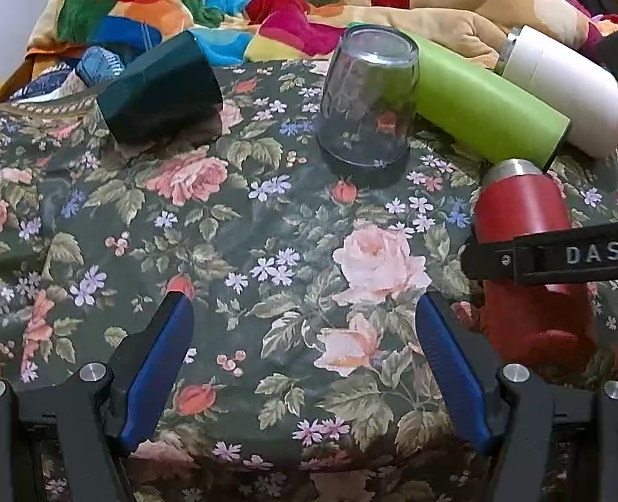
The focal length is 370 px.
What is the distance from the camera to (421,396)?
18.0cm

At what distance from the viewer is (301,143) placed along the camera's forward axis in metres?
0.271

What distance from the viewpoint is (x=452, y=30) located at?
558 mm

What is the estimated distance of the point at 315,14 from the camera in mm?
590

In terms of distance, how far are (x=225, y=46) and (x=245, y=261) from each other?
1.464ft

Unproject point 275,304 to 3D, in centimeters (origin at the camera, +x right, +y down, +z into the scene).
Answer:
(-1.8, 3.0, 20.5)

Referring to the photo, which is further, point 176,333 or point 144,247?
point 144,247

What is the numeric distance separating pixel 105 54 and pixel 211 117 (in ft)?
1.213

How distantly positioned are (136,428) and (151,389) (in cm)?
1.4

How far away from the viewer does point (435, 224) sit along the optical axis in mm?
237

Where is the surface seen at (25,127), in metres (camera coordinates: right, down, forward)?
(-0.422, -0.166, 0.411)

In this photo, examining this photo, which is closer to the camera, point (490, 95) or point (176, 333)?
point (176, 333)

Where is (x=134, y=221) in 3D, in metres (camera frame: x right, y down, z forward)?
(-0.117, -0.017, 0.231)

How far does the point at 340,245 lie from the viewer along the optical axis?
0.741ft

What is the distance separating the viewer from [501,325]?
0.154m

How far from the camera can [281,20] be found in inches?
20.11

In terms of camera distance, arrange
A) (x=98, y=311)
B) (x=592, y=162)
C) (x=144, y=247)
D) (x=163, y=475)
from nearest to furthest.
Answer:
(x=163, y=475), (x=98, y=311), (x=144, y=247), (x=592, y=162)

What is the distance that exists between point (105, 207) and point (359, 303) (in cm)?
18.4

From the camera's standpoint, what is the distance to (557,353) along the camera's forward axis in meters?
0.134

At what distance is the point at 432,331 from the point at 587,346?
0.096 m

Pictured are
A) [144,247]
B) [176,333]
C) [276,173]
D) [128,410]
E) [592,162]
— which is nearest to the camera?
[128,410]

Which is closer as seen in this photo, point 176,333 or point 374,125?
point 176,333

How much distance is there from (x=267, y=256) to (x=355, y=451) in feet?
0.402
